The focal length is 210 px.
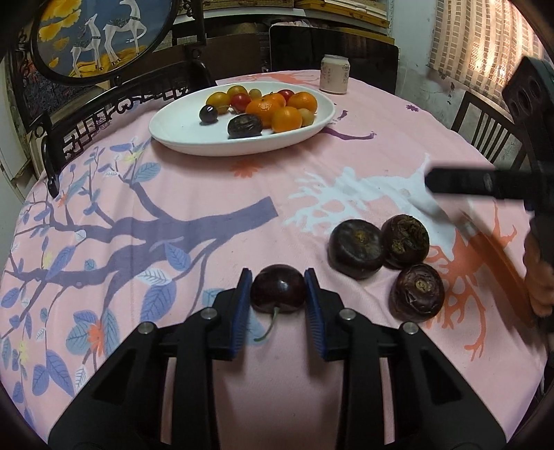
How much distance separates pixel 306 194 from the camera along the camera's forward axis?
0.597 feet

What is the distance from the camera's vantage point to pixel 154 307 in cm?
10.9

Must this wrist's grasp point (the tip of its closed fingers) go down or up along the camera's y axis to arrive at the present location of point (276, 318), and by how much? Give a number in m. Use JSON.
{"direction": "down", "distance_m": 0.022}

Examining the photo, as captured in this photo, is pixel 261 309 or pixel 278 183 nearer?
pixel 261 309

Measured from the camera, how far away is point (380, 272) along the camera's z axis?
0.433ft

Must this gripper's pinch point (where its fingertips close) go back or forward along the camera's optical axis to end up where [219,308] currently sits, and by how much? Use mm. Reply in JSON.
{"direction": "back", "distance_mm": 46}

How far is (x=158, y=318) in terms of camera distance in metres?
0.105

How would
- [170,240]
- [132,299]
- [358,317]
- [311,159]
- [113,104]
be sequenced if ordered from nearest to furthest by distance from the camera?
[358,317] < [132,299] < [170,240] < [311,159] < [113,104]

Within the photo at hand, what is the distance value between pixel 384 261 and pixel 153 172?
0.752 feet

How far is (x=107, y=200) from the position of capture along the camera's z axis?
6.91 inches

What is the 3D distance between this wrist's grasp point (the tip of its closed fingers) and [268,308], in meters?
0.026

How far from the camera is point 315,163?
21.0cm

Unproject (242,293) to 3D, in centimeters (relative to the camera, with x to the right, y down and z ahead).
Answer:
(-1.6, 3.5, 9.7)

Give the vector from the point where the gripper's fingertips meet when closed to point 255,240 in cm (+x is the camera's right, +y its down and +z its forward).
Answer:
(-1.5, -2.0, 2.0)

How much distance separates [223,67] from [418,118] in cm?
96.8

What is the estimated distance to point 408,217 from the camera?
13.7 cm

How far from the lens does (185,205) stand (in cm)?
16.9

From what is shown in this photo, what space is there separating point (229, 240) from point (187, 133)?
0.186 m

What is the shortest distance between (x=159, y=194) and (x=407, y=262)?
0.695 feet

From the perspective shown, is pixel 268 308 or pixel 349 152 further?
pixel 349 152

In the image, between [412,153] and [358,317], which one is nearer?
[358,317]

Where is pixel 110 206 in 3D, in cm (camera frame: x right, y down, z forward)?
(-17.1, -1.4, 16.9)

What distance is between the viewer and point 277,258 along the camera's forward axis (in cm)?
14.1

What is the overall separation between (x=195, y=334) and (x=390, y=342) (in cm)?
7.2

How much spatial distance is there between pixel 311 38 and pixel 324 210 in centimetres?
250.6

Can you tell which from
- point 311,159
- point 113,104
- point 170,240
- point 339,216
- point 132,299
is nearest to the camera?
point 132,299

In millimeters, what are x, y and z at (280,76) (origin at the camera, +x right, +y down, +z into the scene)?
(10, -399, 496)
